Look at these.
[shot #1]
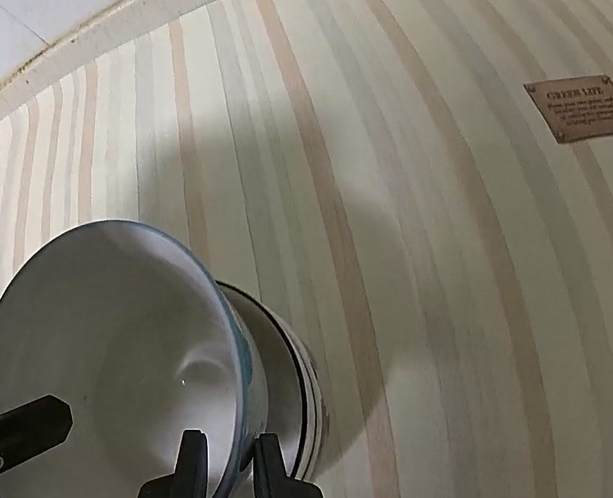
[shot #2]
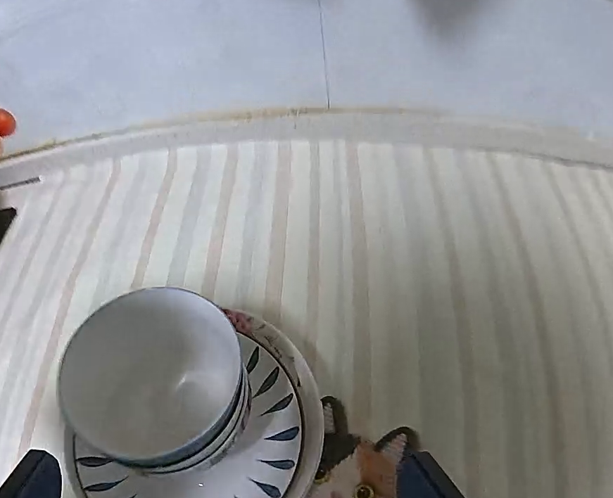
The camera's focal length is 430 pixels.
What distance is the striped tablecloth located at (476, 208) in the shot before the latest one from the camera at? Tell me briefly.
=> Looks like 22.3 cm.
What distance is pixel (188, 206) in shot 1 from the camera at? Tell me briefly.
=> It's 27.3 cm away.
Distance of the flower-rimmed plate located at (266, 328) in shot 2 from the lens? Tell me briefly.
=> It's roughly 33.2 cm from the lens.
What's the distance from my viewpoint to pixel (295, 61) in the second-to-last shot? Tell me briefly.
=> Roughly 29.4 cm from the viewpoint.
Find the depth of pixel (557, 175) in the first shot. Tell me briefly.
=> Around 21.7 cm.
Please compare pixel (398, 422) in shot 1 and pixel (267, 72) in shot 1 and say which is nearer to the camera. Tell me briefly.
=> Closer: pixel (398, 422) in shot 1
